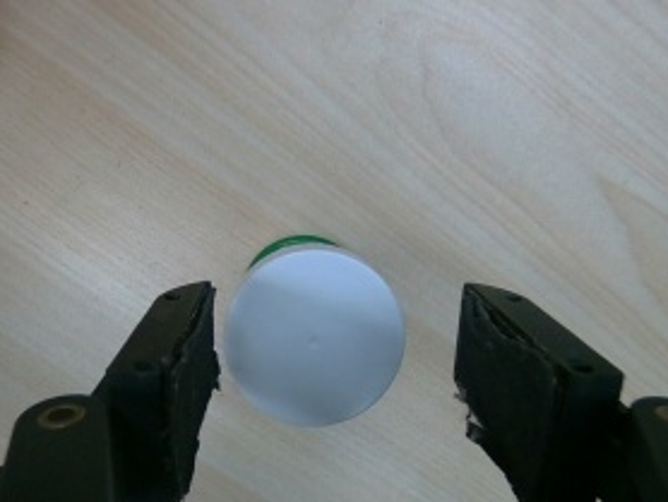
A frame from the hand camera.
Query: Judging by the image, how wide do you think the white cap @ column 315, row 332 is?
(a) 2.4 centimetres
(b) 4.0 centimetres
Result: b
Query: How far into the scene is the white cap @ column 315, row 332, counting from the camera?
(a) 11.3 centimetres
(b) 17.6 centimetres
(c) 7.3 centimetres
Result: a
